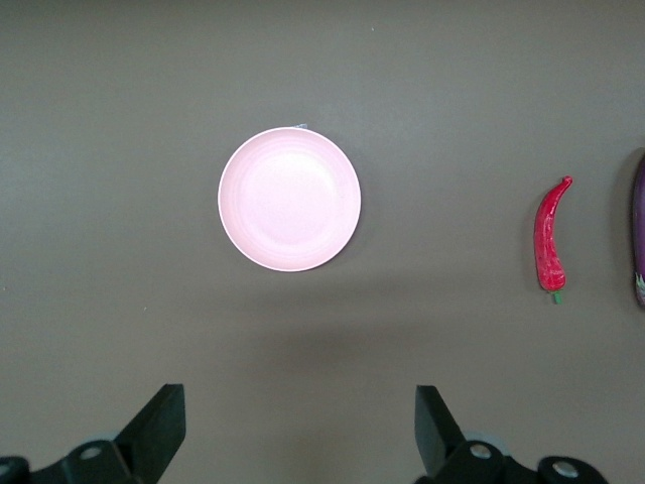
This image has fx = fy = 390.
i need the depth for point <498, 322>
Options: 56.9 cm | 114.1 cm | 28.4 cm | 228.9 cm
56.9 cm
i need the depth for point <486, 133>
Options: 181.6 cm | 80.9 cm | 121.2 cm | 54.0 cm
54.0 cm
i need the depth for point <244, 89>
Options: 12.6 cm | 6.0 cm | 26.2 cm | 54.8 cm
54.8 cm
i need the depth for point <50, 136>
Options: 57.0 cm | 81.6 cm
57.0 cm
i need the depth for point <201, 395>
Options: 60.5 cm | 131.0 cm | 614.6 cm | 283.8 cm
60.5 cm
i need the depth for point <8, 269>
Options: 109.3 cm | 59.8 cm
59.8 cm
